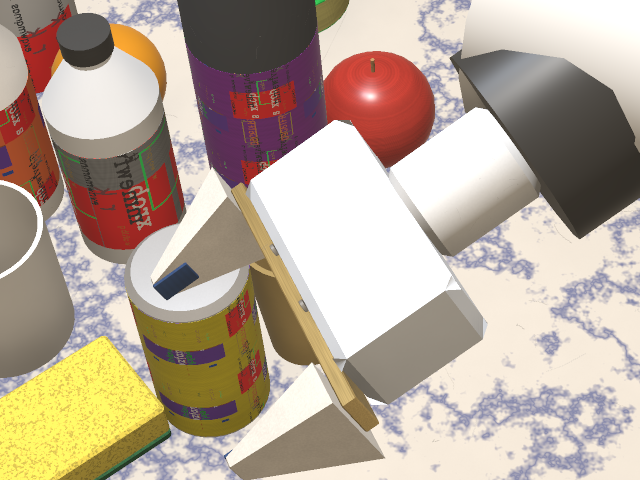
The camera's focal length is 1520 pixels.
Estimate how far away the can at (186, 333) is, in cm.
81.1
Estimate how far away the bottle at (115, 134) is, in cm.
88.0
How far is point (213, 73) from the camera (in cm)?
84.6
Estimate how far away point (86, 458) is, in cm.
83.3
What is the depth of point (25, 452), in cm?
83.7
